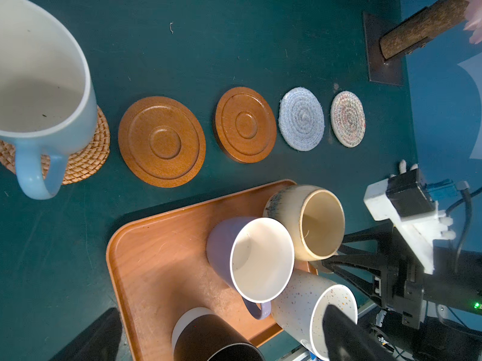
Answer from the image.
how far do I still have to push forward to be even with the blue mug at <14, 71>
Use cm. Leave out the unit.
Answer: 11.6
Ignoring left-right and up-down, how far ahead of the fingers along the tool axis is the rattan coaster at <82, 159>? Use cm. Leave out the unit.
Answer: 15.1
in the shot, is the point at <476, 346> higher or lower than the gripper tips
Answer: lower
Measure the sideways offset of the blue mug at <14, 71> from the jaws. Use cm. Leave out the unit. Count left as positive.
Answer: 16.1
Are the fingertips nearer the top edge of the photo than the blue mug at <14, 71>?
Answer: no
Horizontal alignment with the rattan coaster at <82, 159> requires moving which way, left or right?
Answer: left
